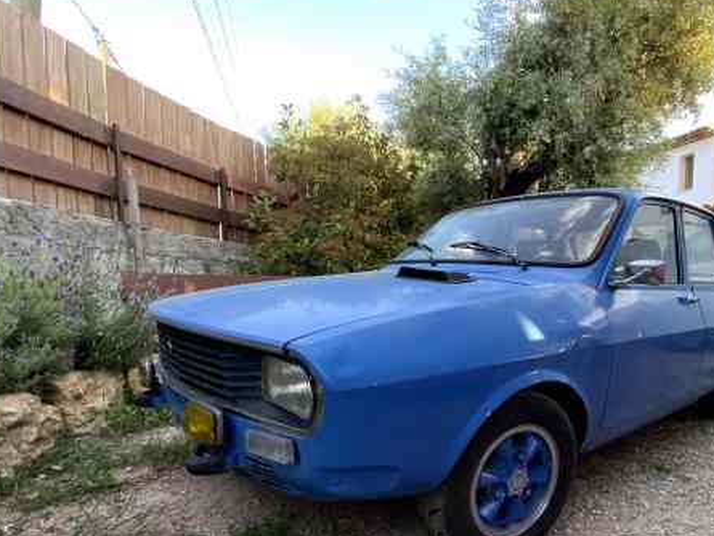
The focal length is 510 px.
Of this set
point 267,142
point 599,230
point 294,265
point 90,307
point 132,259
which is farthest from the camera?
point 267,142

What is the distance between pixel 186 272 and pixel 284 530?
4.94m

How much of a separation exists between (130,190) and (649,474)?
5.51 metres

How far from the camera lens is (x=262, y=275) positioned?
23.9 feet

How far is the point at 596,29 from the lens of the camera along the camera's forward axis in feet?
26.7

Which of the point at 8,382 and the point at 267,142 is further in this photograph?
the point at 267,142

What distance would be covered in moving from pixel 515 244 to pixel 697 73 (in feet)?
28.0

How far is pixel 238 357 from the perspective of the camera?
181 cm

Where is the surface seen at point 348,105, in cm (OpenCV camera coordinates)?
(-6, -289, 965)

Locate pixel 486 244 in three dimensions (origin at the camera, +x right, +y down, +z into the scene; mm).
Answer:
(702, -120, 2655)

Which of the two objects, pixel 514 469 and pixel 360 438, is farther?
pixel 514 469

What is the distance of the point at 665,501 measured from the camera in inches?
88.1

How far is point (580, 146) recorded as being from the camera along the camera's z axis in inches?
327

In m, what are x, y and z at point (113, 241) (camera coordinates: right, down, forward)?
(-2.42, -0.23, 5.70)

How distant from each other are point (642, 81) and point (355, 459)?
9.68 m

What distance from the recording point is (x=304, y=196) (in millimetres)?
7927

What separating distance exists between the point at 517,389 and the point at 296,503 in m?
1.26

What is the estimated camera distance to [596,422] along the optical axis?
204 centimetres

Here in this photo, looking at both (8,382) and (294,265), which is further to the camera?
(294,265)

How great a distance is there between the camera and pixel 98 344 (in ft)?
12.1

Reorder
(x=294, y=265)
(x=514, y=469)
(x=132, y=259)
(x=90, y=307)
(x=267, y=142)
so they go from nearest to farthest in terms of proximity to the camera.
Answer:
(x=514, y=469), (x=90, y=307), (x=132, y=259), (x=294, y=265), (x=267, y=142)

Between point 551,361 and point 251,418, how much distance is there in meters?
1.10

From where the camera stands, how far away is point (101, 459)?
115 inches
